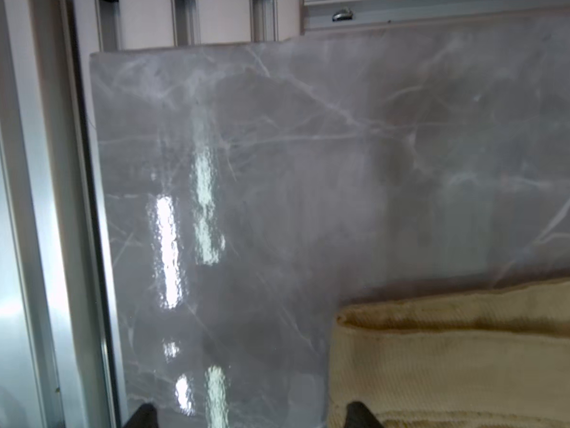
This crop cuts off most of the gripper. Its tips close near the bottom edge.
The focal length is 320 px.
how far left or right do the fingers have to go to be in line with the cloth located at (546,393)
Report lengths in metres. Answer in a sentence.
The sideways correction needed to align the end effector with the cloth located at (546,393) is 0.099 metres to the right.
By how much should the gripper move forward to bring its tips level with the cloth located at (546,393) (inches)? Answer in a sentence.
Moving straight along its axis, the tool tip reaches the level of the cloth located at (546,393) after 0.5 inches.
